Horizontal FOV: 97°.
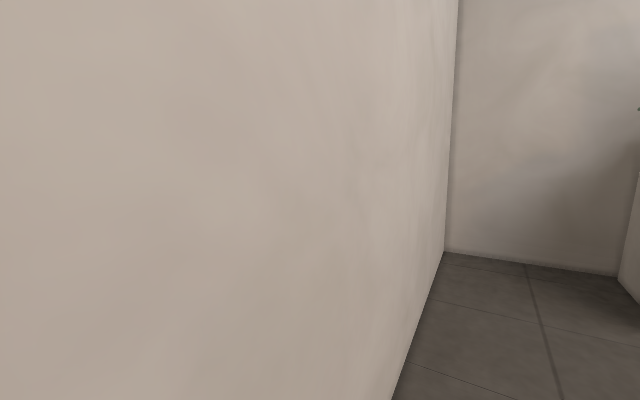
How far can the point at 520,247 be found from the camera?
5.602 feet

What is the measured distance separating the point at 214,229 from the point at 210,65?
0.131 meters

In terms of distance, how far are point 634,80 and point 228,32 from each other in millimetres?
1966

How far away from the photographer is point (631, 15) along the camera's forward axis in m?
1.299

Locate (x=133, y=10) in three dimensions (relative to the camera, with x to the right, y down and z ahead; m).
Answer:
(-0.113, -0.115, 0.171)

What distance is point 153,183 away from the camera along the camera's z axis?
0.620 feet

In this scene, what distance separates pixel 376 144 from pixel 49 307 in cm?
52.5

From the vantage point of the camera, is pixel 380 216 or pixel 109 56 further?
pixel 380 216

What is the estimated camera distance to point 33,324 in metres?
0.142

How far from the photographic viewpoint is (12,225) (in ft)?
0.437

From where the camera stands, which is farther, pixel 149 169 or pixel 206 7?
pixel 206 7

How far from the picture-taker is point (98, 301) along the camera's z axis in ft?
0.545

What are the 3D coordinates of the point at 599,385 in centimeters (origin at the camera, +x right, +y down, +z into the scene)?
(87.8, 58.3, 88.4)

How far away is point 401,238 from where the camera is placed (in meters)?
0.825

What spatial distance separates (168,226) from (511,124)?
6.243ft

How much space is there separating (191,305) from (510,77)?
193.3cm

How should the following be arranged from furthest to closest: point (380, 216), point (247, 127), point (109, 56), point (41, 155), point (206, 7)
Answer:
point (380, 216)
point (247, 127)
point (206, 7)
point (109, 56)
point (41, 155)

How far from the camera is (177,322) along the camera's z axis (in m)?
0.212

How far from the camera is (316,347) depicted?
41.1cm

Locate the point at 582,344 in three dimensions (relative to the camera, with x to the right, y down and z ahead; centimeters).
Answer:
(98.4, 54.1, 105.4)

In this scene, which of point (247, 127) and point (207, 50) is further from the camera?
point (247, 127)

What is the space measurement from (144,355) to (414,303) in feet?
3.507

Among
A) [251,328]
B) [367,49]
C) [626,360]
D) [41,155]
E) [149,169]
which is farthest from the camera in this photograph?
[626,360]
